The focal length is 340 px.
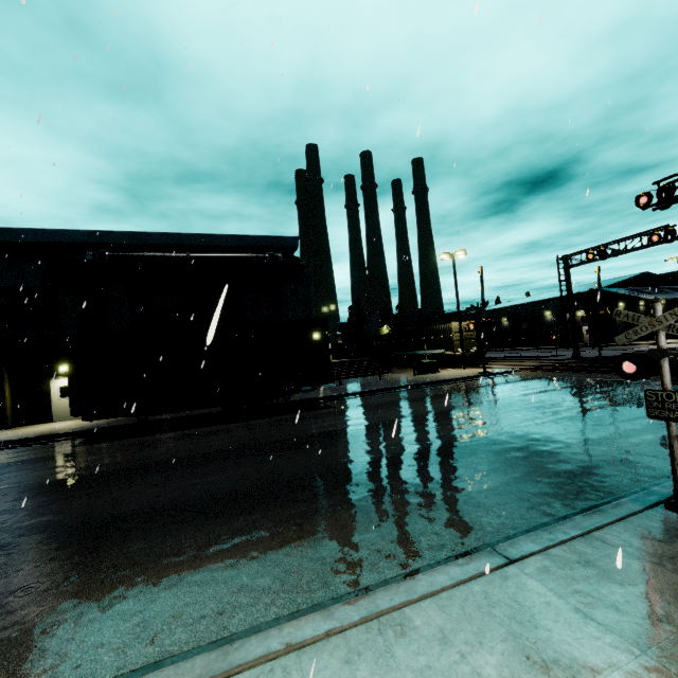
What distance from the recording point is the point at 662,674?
249 cm

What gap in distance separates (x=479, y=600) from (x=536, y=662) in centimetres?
71

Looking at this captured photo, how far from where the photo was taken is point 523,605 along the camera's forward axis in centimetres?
324

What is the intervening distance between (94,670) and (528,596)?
14.0ft

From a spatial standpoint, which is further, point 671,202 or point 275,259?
point 275,259

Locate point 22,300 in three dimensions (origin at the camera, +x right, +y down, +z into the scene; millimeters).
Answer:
(-17694, -2164, 18969)

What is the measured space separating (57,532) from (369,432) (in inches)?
317

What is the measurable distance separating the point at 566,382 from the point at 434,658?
19.1 meters

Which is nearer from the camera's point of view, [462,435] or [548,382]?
[462,435]

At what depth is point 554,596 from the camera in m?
3.31

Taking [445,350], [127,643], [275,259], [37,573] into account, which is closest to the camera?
[127,643]

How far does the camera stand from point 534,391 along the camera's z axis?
1642 cm

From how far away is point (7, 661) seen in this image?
136 inches

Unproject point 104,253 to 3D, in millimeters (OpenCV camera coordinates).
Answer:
(-13033, -4736, 18828)

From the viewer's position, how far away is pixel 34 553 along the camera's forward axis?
18.2 feet

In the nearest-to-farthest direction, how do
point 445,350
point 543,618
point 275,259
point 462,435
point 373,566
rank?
point 543,618 < point 373,566 < point 462,435 < point 275,259 < point 445,350

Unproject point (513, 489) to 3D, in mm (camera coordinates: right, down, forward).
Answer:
(3211, 2781, 6246)

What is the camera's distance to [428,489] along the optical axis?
6.57 meters

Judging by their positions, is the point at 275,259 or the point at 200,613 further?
the point at 275,259

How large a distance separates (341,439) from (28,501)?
795cm

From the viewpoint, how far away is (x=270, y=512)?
625 cm

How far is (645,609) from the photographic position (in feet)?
10.1

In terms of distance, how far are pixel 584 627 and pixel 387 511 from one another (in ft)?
10.7
